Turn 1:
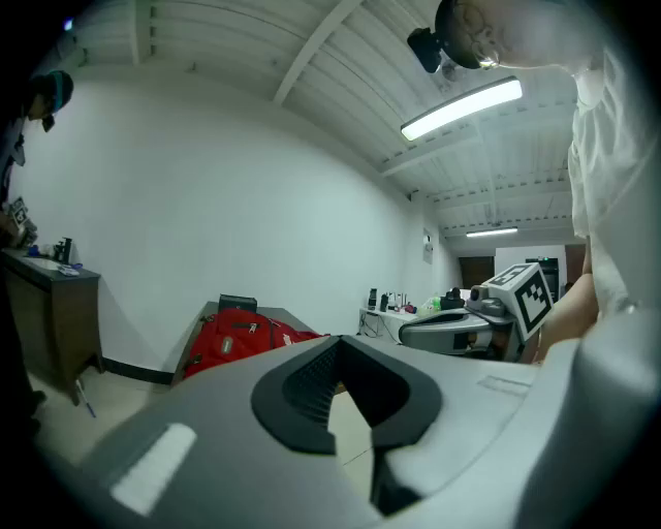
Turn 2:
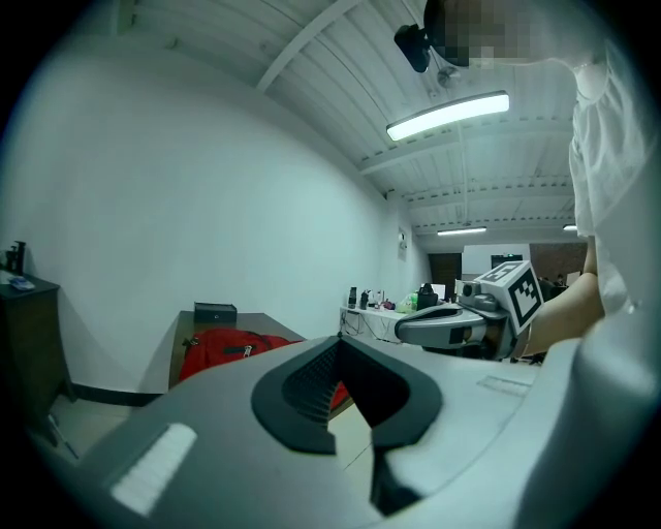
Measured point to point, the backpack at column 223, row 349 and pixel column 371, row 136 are 2378 millimetres apart.
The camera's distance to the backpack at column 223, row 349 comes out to 311 millimetres.
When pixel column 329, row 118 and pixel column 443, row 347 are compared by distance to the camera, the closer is pixel column 443, row 347.
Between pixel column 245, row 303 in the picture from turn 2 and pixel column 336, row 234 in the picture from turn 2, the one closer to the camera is pixel column 245, row 303 in the picture from turn 2.
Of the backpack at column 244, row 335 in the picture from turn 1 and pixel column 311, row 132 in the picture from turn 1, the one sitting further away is pixel column 311, row 132 in the picture from turn 1.
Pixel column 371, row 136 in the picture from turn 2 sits 1634 millimetres from the camera.
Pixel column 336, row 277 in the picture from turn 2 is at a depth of 1755 millimetres.
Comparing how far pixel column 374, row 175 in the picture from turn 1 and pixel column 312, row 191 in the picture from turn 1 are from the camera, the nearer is pixel column 312, row 191 in the picture from turn 1.
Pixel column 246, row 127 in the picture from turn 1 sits 1018 millimetres from the camera.
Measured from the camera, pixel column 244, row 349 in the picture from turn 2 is 337 millimetres away.
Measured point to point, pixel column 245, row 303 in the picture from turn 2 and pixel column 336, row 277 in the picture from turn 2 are 998 millimetres apart.
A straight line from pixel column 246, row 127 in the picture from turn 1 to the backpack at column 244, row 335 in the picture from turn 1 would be 1633 millimetres long.
